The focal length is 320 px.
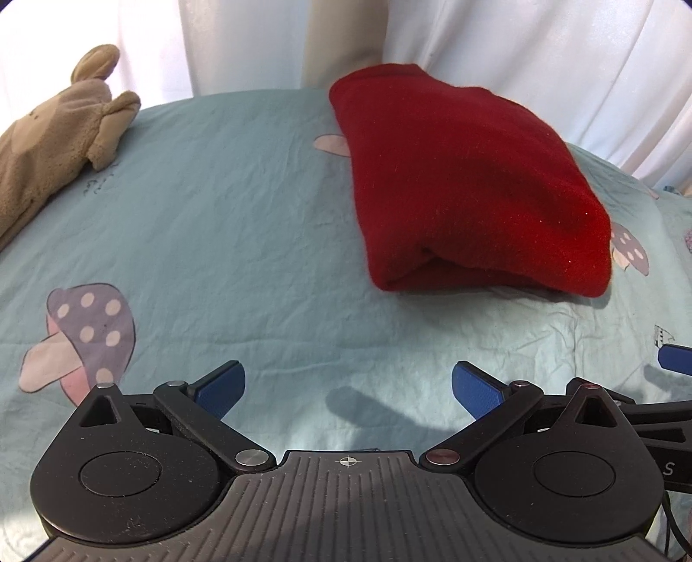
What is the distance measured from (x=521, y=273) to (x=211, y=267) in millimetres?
239

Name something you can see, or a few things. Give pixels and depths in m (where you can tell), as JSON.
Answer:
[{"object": "tan plush garment", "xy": [56, 143]}, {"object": "red knitted garment", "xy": [467, 182], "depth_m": 0.202}, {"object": "light blue sheet", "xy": [242, 225], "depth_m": 0.273}]

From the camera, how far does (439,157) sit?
0.696 ft

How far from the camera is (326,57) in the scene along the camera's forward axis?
0.358 metres

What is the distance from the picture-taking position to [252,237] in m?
0.266

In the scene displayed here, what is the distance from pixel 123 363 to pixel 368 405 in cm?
18.3

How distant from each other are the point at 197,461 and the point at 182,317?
0.192m

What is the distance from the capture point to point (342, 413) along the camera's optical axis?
202 millimetres

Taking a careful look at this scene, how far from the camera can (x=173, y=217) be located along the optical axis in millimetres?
271

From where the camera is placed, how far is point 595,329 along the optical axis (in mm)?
253

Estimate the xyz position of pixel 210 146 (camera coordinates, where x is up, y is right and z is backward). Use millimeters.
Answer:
(161, -160, -327)

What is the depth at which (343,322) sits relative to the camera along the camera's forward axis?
0.236m

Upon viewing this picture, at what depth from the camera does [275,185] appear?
0.301 m

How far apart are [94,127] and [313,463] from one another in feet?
1.463

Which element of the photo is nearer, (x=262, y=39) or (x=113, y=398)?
(x=113, y=398)

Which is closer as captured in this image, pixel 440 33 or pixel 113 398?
pixel 113 398

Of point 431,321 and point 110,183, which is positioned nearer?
point 431,321

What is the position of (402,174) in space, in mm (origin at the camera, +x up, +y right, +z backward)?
(78, 37, -217)
